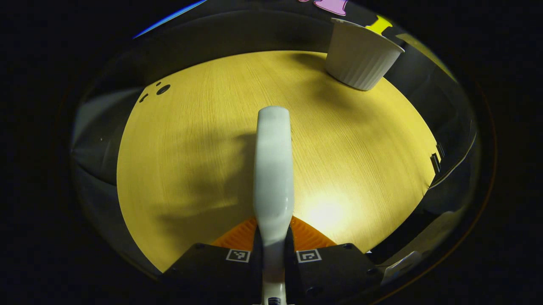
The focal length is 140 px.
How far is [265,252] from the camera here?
87 mm

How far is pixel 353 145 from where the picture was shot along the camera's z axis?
203 millimetres

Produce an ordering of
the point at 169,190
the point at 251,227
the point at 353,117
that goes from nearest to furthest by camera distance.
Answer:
the point at 251,227, the point at 169,190, the point at 353,117

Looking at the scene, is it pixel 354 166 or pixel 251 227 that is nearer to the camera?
pixel 251 227

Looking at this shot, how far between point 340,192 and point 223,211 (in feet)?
0.539

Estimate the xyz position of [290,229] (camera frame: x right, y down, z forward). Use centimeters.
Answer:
(1.7, 7.2, 10.0)

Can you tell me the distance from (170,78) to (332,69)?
1.571 feet

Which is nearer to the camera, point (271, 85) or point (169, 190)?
point (169, 190)

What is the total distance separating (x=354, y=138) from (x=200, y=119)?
0.889 ft

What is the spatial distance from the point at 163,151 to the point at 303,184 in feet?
0.747

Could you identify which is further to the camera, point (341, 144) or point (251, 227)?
point (341, 144)

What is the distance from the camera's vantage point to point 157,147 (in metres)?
0.175

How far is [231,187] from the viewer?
0.549 feet

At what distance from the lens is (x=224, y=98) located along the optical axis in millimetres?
223

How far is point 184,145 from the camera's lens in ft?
0.590

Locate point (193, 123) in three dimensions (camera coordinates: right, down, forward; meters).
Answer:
(-0.130, -0.061, 0.196)

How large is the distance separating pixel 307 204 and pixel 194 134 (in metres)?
0.204

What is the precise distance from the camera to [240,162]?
0.181 m

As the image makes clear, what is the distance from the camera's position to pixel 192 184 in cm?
16.1

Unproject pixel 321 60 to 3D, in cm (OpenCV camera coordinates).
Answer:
(17.5, -37.7, 33.5)

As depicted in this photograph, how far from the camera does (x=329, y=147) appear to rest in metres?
0.199

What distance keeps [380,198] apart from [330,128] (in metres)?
0.171

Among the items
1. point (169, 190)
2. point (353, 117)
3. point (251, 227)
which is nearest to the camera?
point (251, 227)
